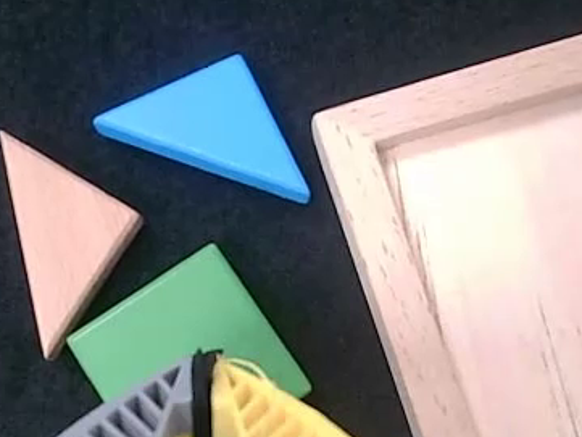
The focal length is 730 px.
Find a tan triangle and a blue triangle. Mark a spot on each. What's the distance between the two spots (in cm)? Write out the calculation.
Tan triangle: at (74, 229), depth ≈ 14.7 cm
Blue triangle: at (207, 120), depth ≈ 15.1 cm
Offset across the image ≈ 3.5 cm
Depth offset = 15.1 - 14.7 = 0.4 cm
Straight-line distance = sqrt(offset across the image^2 + depth offset^2) = sqrt(3.5^2 + 0.4^2) = 3.5 cm
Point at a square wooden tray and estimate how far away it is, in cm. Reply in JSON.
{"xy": [558, 216], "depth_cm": 15.0}
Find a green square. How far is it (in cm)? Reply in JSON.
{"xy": [192, 310], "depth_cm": 14.4}
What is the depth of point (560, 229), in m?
0.149
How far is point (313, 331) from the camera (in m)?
0.151
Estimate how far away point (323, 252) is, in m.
0.154
